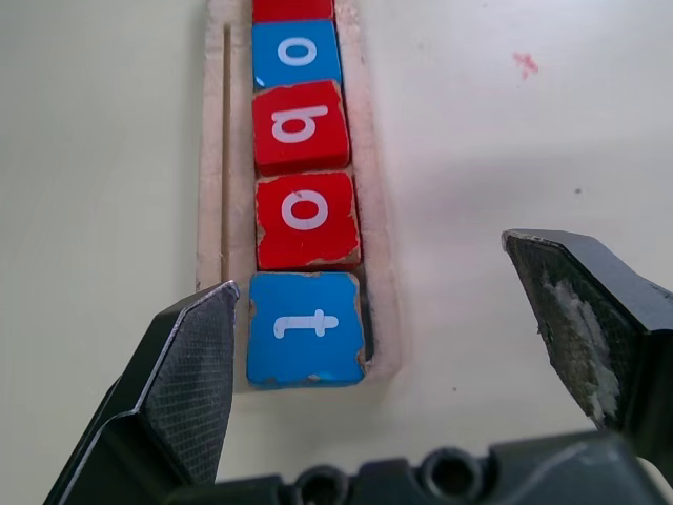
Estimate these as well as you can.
Q: How far does the camera sit from the blue block located at [307, 339]?
a: 4.8 centimetres
b: 7.4 centimetres
c: 11.3 centimetres
A: c: 11.3 centimetres
Q: Find the true width of the blue block located at [307, 339].
a: 1.8 centimetres
b: 5.2 centimetres
c: 3.1 centimetres
d: 8.7 centimetres
A: c: 3.1 centimetres
